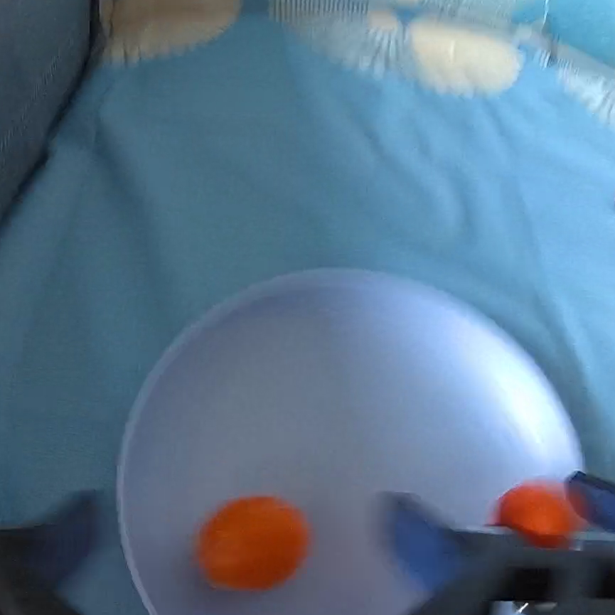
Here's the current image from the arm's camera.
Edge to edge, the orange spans 4.1 centimetres.
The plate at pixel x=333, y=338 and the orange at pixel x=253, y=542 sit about 10.4 centimetres from each other.
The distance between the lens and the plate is 24.0 centimetres.
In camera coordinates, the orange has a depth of 17.6 centimetres.
